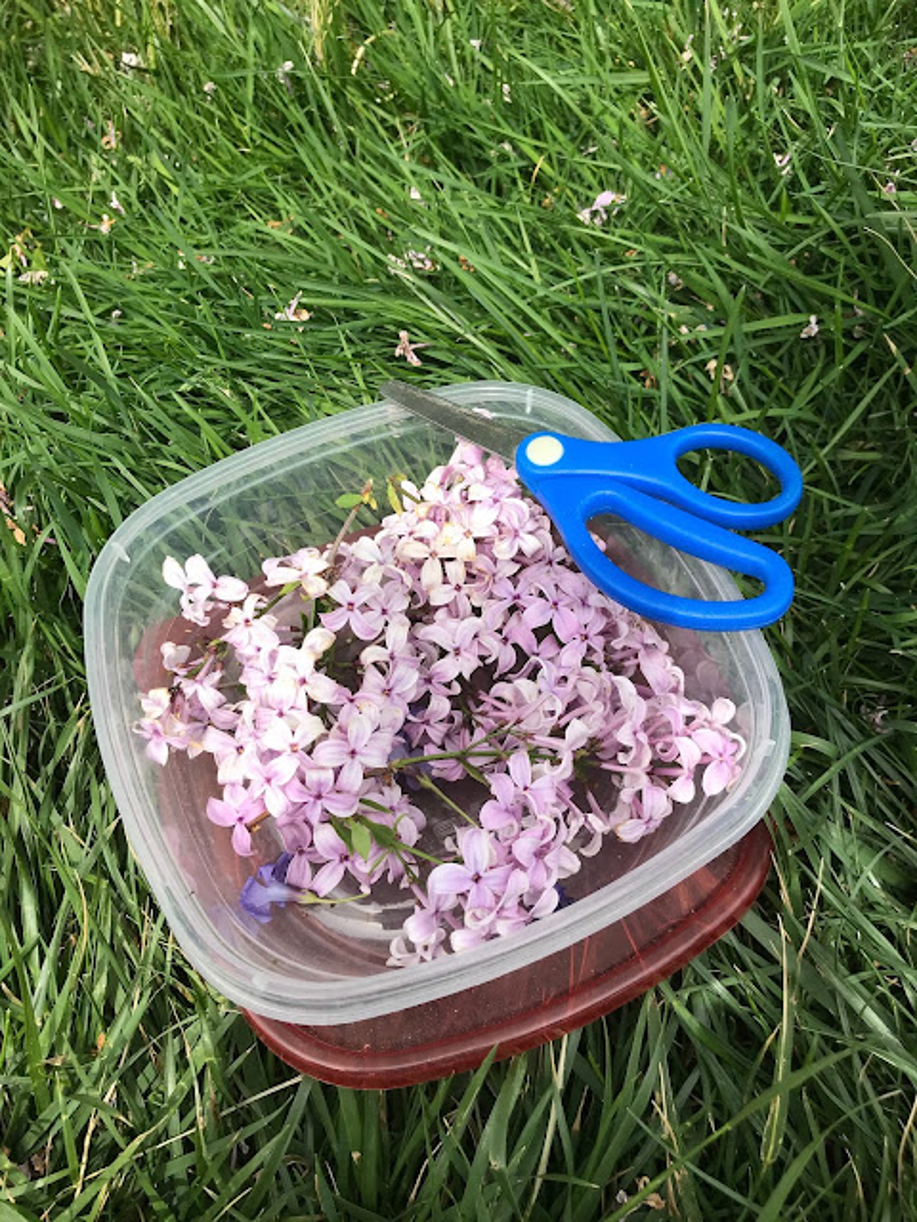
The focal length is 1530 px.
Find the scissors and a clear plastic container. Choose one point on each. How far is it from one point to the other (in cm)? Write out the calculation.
Scissors: at (640, 505), depth ≈ 37.8 cm
Clear plastic container: at (362, 932), depth ≈ 41.3 cm
Offset in the image plane ≈ 13.4 cm
Depth offset = 41.3 - 37.8 = 3.5 cm
Total distance = √(offset in the image plane² + depth offset²) = √(13.4² + 3.5²) = 13.8 cm
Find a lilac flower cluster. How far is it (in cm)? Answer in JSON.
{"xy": [434, 713], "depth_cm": 39.9}
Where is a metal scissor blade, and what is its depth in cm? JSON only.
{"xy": [457, 419], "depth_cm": 40.6}
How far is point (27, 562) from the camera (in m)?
0.459
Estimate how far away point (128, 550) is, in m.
0.419
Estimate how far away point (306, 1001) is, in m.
0.360
